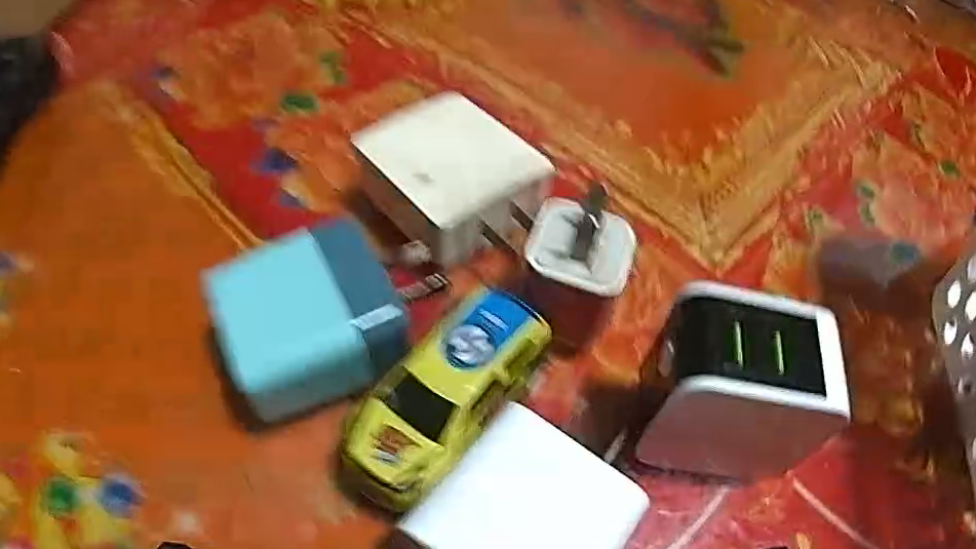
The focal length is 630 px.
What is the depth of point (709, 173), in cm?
23.8
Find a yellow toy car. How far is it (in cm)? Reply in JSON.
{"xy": [443, 401], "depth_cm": 14.9}
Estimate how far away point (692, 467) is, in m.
0.164
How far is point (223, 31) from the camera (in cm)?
27.2
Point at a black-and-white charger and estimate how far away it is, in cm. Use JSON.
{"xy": [751, 377], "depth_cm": 13.1}
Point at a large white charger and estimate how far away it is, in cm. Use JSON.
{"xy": [452, 177], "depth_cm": 18.6}
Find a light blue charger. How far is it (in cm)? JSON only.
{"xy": [299, 326], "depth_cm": 15.1}
